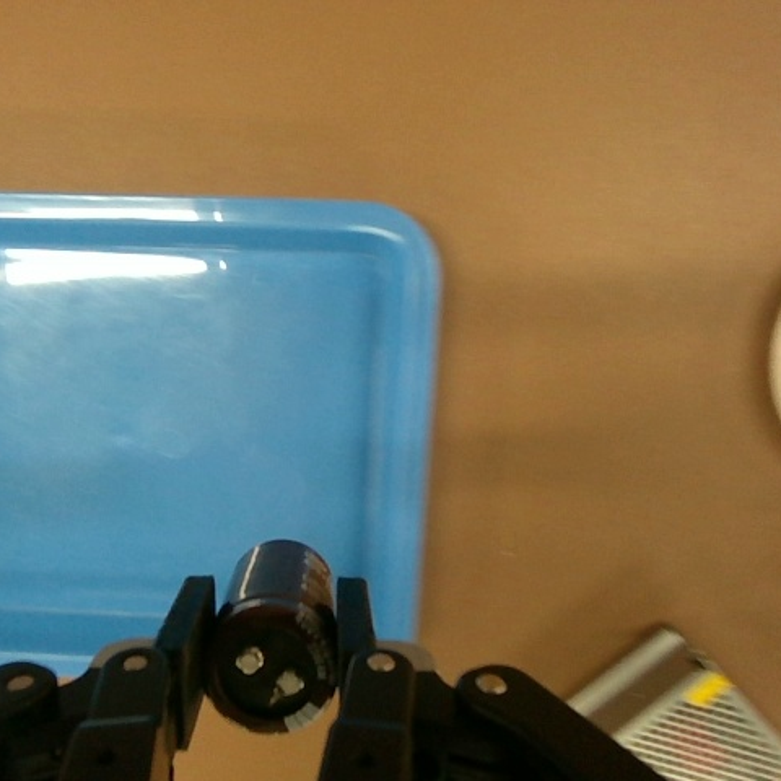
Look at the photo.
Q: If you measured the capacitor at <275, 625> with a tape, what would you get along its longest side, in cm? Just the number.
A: 4.7
